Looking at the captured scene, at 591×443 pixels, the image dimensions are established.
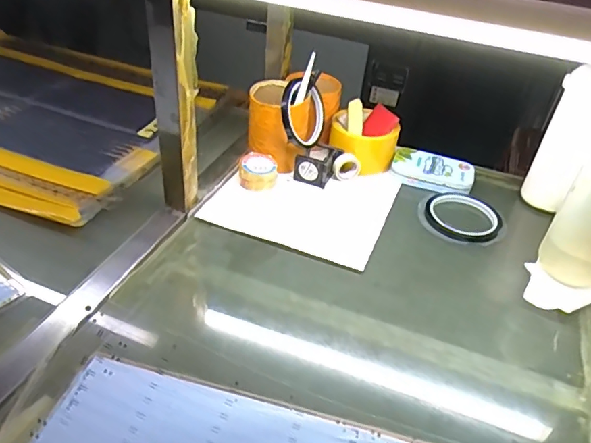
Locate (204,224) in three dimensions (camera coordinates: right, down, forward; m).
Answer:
(-0.109, 0.004, 0.586)

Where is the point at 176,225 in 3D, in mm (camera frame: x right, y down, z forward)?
(-140, 4, 577)

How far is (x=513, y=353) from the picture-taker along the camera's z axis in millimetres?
472

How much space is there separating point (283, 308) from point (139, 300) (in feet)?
0.467

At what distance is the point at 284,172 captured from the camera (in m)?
0.667

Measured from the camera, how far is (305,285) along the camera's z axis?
51.8 cm

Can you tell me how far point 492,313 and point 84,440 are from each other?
1.273 ft

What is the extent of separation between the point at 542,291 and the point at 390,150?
0.886 ft

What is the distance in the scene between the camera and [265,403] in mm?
387

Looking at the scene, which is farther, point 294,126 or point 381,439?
point 294,126

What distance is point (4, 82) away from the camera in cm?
86.1

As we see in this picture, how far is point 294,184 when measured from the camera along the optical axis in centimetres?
65.8

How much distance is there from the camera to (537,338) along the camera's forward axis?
0.485 m

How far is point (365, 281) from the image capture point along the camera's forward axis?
0.521m

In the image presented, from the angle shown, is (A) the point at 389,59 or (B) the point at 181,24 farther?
(A) the point at 389,59

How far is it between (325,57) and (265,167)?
3.304ft

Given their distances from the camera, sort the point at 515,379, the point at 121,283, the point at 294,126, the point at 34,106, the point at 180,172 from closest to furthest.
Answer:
the point at 515,379 < the point at 121,283 < the point at 180,172 < the point at 294,126 < the point at 34,106

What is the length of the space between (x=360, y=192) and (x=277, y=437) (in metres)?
0.379

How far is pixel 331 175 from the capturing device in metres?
0.677

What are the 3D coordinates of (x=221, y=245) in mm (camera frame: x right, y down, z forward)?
(-84, 27, 553)

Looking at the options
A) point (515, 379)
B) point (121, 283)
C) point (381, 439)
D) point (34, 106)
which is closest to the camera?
point (381, 439)

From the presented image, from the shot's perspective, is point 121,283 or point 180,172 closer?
point 121,283

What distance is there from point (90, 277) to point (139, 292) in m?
0.056
